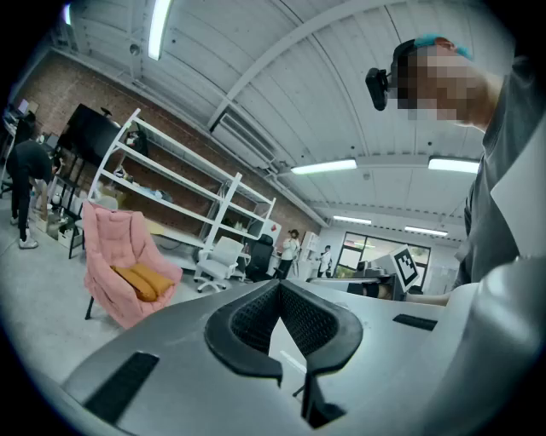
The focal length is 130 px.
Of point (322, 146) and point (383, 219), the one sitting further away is point (383, 219).
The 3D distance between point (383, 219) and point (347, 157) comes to 312 cm.
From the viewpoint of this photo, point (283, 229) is 428 cm away.
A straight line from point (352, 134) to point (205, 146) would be 279 cm long.
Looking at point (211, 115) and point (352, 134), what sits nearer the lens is point (352, 134).
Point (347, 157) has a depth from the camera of 206 cm.
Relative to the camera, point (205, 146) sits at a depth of 236 cm.
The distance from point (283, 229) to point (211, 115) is 370 cm.
